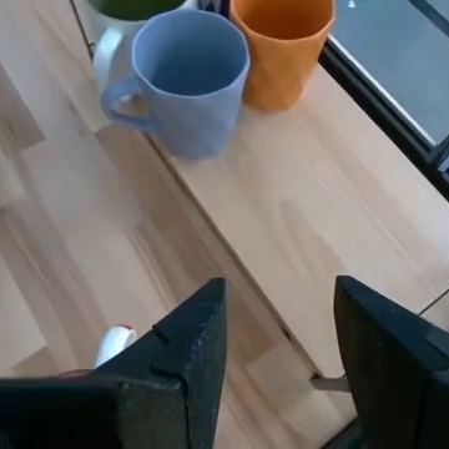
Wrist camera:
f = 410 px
Q: To keep clear of the blue-grey mug at (190, 57), should the operator jog the gripper to the left or right, as seen in the camera image?
[A] left
[B] right
A: B
Q: If I crop the image to keep only what lies left of the gripper, will the blue-grey mug at (190, 57) still be in the crop?
[A] yes
[B] no
A: A
